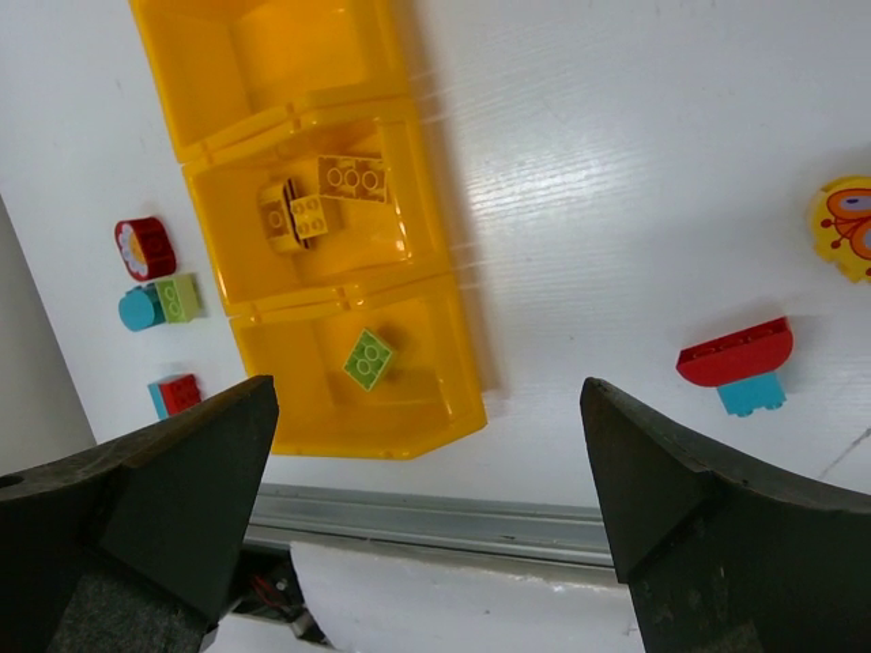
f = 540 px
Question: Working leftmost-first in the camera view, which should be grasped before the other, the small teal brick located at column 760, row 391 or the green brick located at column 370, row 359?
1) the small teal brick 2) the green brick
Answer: 2

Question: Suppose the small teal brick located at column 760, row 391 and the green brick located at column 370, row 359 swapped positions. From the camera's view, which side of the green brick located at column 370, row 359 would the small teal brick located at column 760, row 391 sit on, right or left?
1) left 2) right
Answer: 1

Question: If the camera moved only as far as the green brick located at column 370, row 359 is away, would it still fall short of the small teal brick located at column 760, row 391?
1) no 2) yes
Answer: 1

